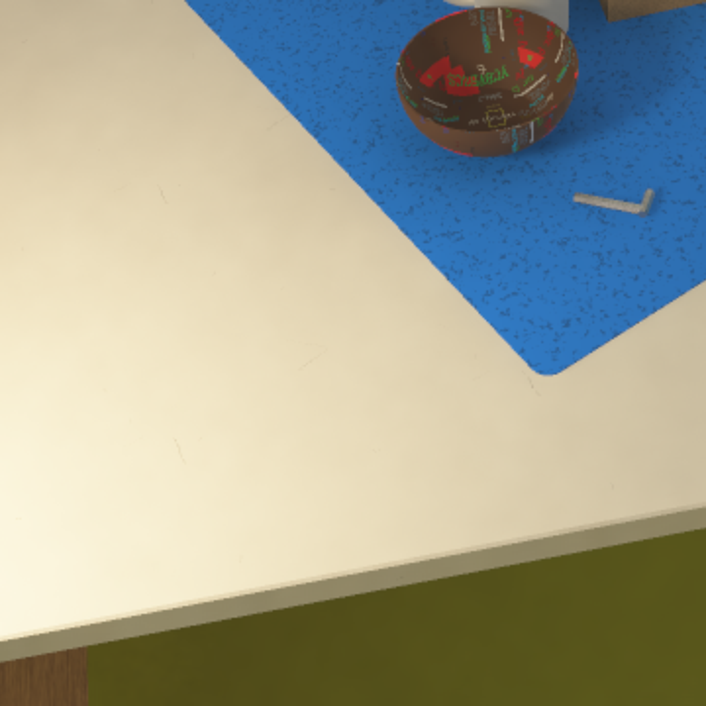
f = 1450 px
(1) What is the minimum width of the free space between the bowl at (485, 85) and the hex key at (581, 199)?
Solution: 1.7 inches.
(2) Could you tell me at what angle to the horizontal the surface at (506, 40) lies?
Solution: 64°.
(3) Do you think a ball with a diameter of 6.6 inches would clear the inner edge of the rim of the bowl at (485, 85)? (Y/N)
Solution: N.
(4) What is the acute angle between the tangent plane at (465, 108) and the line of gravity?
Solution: 89°.
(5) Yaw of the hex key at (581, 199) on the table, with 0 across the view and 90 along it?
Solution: 22°.
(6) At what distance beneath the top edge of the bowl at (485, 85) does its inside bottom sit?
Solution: 1.9 inches.
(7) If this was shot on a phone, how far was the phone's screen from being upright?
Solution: 53°.
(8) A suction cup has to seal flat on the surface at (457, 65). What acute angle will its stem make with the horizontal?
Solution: 39°.
